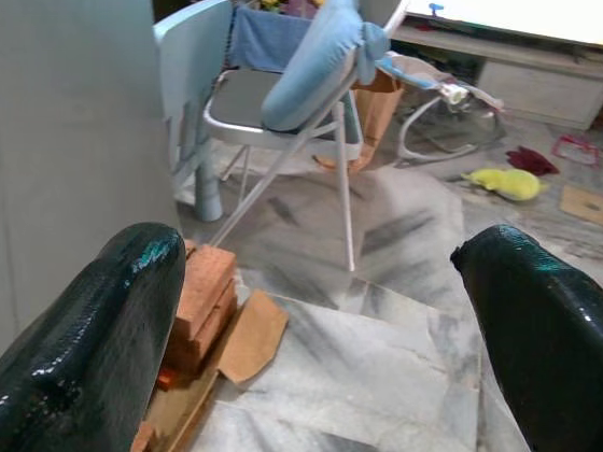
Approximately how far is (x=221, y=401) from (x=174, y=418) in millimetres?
103

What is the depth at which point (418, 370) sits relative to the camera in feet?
3.40

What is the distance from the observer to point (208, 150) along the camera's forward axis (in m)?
1.19

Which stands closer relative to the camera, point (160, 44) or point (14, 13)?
point (14, 13)

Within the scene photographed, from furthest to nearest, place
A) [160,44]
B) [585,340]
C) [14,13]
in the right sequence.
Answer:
[160,44], [14,13], [585,340]

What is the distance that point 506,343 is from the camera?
8.7 cm

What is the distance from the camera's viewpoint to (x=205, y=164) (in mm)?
1220

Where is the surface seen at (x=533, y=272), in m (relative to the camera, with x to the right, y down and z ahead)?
(0.041, 0.008, 0.079)

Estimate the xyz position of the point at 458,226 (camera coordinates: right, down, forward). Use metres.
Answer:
(0.523, 0.001, 1.485)

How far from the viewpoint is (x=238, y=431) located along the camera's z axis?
2.918ft

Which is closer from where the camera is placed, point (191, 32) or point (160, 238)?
point (160, 238)

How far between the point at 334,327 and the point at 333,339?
0.04 metres

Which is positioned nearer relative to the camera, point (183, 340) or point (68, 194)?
point (68, 194)

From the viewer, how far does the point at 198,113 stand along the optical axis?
104.6 centimetres

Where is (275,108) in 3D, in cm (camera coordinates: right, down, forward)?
(-5.7, -25.4, 93.9)

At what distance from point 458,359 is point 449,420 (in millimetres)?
165

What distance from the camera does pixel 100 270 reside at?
0.07 metres

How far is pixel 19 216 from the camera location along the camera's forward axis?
0.43 metres

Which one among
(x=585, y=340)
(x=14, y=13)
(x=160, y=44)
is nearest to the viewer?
(x=585, y=340)

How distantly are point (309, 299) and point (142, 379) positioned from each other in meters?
1.11

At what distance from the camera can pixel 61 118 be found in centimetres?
46.4

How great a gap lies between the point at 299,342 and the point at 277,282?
200 millimetres

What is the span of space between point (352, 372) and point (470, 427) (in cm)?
26.7
